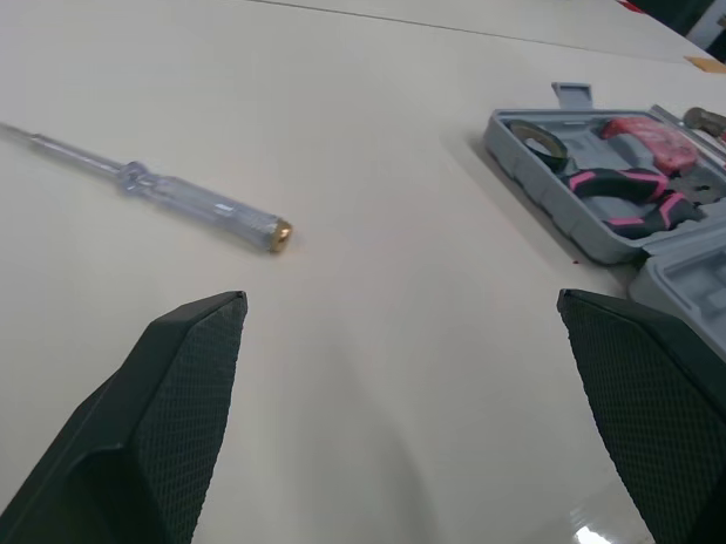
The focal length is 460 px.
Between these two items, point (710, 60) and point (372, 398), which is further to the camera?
point (710, 60)

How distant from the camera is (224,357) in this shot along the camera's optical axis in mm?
89

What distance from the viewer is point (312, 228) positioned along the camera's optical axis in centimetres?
19.4

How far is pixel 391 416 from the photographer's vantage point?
14.9cm

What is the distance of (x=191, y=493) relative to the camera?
0.230ft

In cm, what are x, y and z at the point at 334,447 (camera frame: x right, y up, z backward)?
(-0.8, -5.2, -13.7)

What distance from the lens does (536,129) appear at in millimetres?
298

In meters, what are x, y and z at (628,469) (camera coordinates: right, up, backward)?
(0.044, -0.033, -0.076)

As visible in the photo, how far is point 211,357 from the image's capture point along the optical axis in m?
0.081

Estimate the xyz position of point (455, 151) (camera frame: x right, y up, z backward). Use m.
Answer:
(0.055, 0.072, -0.275)

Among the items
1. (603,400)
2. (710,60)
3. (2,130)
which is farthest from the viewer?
(710,60)

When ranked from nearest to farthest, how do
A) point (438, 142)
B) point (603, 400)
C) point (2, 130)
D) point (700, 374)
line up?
point (700, 374), point (603, 400), point (2, 130), point (438, 142)

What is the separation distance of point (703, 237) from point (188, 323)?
0.974ft

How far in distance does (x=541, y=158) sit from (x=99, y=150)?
231mm

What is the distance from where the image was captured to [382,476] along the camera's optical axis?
0.446 feet

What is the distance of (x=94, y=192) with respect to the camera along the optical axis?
0.168 m

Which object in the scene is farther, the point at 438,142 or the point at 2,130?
the point at 438,142

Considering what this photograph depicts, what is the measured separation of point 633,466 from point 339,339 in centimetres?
10.3

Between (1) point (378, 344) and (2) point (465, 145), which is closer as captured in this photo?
(1) point (378, 344)

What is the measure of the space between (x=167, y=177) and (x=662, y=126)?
0.371 meters

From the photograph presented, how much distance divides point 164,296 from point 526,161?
20.9 centimetres

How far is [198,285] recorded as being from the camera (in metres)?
0.158
